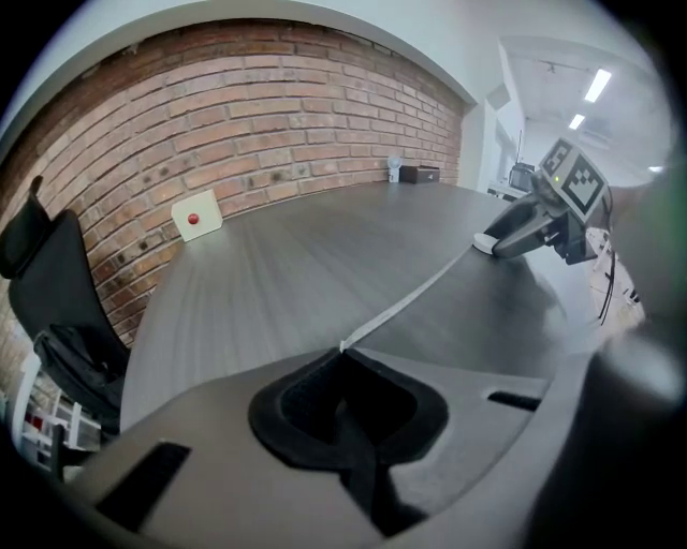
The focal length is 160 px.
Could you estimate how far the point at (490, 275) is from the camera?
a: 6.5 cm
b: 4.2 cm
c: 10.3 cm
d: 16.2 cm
d
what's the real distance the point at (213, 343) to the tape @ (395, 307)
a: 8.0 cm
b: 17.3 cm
b
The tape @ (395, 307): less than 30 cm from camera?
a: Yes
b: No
a
